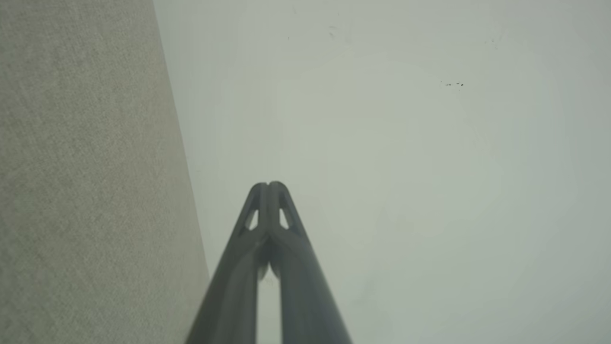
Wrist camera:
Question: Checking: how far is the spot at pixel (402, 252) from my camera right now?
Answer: 81.8 cm

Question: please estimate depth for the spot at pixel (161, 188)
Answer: 31.7 cm

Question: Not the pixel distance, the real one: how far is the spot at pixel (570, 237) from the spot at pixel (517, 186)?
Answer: 24.1 cm

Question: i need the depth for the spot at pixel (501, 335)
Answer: 94.1 cm

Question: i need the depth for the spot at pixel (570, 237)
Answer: 77.6 cm

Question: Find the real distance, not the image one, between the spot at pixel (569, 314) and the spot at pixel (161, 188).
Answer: 118.9 cm

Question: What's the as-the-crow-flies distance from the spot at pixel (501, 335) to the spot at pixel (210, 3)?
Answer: 120.3 cm

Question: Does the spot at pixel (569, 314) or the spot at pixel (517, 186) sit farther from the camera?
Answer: the spot at pixel (569, 314)

